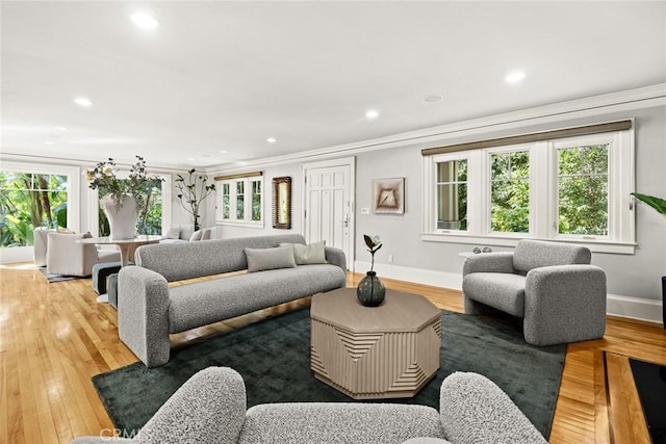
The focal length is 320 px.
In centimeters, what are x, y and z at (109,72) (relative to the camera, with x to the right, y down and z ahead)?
(-196, -132, 277)

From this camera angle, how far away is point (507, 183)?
4062 millimetres

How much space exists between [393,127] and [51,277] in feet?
18.7

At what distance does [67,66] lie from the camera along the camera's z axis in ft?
8.71

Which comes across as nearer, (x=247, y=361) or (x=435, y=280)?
(x=247, y=361)

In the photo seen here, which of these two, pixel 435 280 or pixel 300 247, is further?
pixel 435 280

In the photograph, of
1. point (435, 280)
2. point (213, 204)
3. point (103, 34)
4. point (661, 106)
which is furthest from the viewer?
point (213, 204)

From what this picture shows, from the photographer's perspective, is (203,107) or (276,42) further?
(203,107)

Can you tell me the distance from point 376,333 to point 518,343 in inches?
61.2

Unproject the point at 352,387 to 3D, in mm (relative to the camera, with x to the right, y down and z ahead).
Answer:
(108, 929, 1771)

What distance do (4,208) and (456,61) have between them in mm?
8580

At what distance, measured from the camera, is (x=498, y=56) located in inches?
97.7

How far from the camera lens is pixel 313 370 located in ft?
6.66

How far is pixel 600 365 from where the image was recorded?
2.23m

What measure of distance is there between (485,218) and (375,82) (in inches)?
93.8

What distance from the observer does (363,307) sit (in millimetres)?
2162

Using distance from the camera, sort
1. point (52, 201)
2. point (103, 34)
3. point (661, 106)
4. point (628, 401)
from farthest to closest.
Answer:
point (52, 201)
point (661, 106)
point (103, 34)
point (628, 401)

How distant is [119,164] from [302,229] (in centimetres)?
471

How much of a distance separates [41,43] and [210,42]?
4.07 feet

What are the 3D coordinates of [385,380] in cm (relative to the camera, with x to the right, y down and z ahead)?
(29, 89, 177)

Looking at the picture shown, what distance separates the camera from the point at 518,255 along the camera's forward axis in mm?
3371

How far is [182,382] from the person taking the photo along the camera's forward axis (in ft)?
6.42

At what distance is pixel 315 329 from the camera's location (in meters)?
1.99
